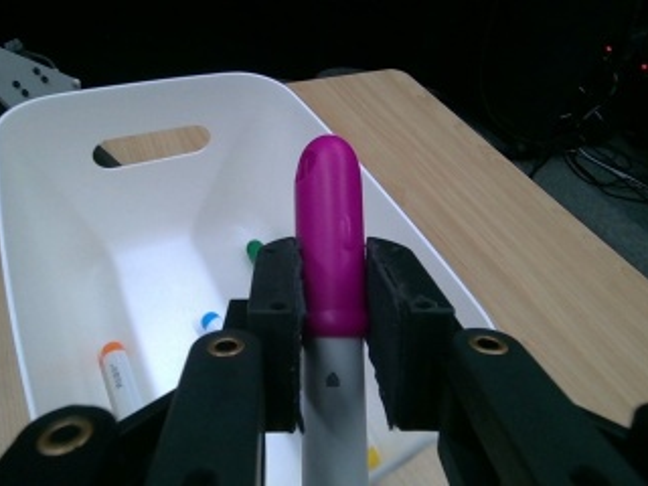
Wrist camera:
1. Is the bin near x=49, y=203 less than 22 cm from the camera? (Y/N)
N
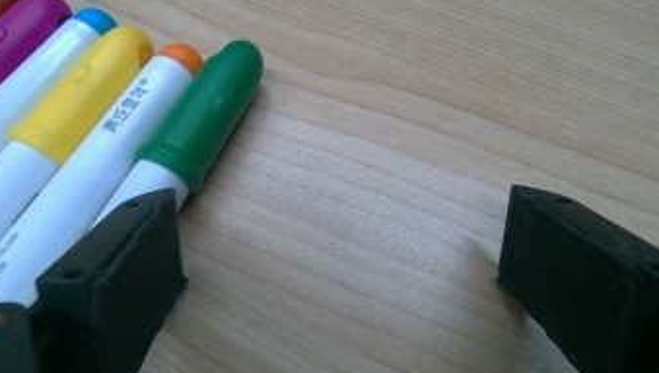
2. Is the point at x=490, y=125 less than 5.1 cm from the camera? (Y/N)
N
